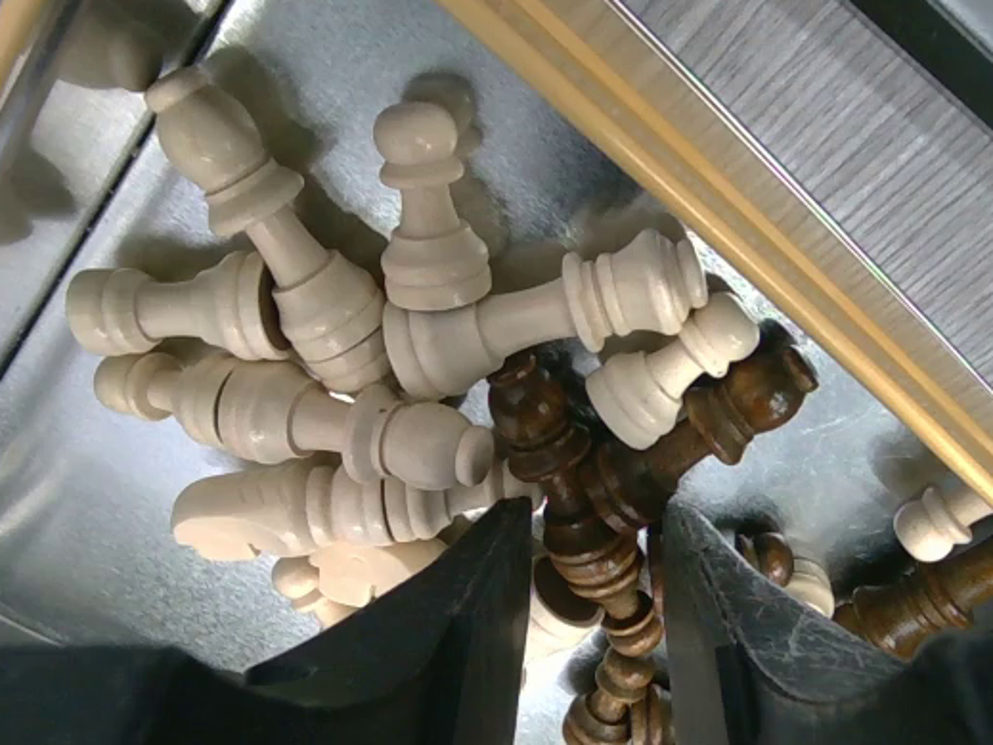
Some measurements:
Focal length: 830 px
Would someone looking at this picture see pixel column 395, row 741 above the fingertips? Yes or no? no
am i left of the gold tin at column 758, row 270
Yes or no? yes
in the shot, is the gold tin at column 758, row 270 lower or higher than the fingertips higher
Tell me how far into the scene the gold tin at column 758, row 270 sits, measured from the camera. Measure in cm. 7.6
